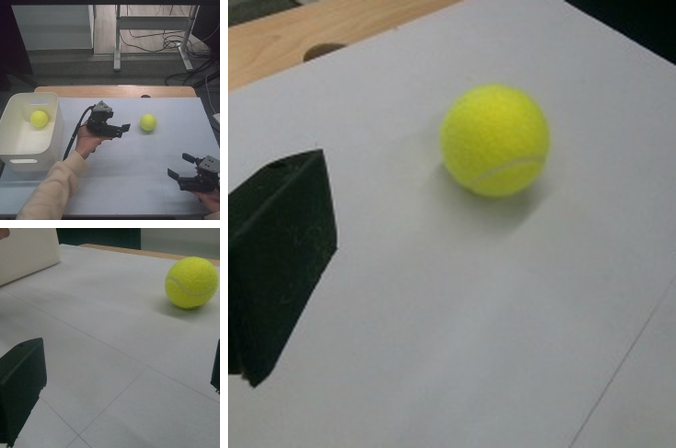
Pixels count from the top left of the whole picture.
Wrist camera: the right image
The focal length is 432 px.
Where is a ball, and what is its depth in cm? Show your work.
Position in the image: (494, 139)
Edges: (495, 84), (495, 197)
Size in pixels = 197 - 84 = 113 px
Real size ≈ 6.5 cm
Distance = focal length × real size / size in pixels = 432 × 6.5 / 113 = 24.8 cm
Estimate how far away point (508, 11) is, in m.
0.440
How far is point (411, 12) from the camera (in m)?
0.442
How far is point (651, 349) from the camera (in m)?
0.234
